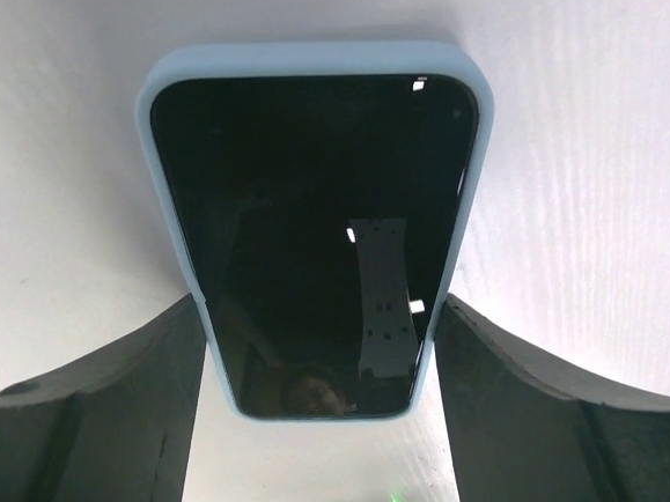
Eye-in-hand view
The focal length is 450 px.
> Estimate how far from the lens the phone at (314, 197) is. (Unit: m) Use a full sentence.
Looking through the camera, the phone at (314, 197) is about 0.108 m away.
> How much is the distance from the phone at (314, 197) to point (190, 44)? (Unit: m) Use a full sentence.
Going straight from the phone at (314, 197) to point (190, 44) covers 0.043 m.
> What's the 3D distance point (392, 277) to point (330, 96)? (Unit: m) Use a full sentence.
A string stretched from point (392, 277) to point (330, 96) would measure 0.055 m.
